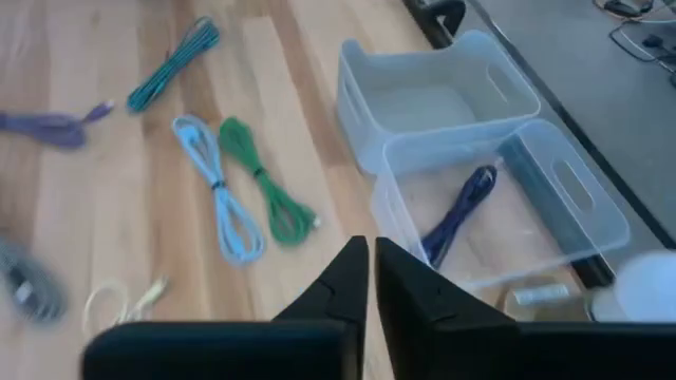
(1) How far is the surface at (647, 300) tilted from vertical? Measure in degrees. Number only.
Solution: 18
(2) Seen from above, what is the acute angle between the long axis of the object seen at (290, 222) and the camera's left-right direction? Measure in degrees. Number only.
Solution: 52
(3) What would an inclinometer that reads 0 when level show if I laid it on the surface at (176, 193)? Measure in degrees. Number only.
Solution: 0
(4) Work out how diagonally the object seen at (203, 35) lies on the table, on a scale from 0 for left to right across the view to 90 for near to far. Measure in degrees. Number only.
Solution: 73
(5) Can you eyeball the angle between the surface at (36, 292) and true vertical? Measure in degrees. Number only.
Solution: 60
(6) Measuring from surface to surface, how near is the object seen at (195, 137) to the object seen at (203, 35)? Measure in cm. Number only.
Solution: 3.5
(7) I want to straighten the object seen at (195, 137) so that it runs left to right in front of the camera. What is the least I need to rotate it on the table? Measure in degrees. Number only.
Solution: 61
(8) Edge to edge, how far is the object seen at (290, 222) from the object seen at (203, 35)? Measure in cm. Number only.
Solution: 7.8
